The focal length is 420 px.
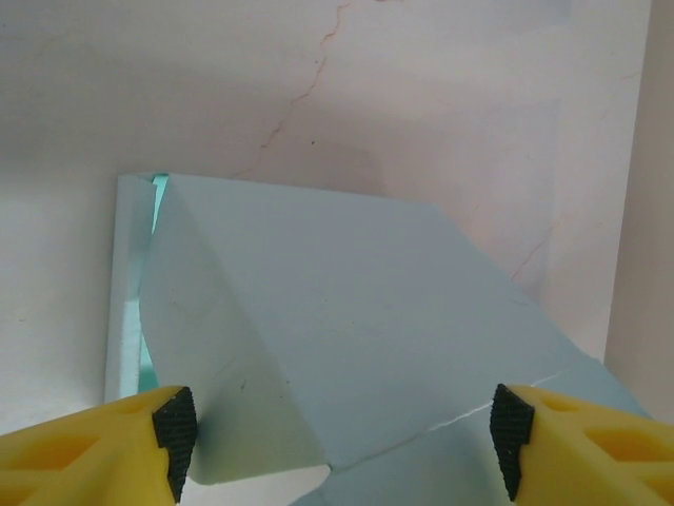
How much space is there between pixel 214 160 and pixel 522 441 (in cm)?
15.7

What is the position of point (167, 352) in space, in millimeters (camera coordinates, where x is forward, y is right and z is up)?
(134, -55, -32)

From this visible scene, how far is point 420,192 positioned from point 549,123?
0.185 m

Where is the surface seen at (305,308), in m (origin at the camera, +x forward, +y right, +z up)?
(0.118, -0.009, -0.016)

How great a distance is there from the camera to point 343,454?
8.4 cm

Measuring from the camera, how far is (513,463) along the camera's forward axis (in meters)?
0.085

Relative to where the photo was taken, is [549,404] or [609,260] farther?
[609,260]

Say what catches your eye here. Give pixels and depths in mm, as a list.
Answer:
- box [348,296]: 131 mm

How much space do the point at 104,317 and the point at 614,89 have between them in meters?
0.539

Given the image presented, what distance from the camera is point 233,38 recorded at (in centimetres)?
18.0

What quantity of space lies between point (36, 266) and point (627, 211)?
674mm

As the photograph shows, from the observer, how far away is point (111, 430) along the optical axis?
71 millimetres

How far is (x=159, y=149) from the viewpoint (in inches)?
6.60

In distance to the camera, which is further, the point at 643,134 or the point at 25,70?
the point at 643,134

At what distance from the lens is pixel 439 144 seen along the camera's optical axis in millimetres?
279

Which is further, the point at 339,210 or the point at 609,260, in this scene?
the point at 609,260

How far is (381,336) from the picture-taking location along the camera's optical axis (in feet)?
0.398

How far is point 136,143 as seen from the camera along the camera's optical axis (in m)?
0.162
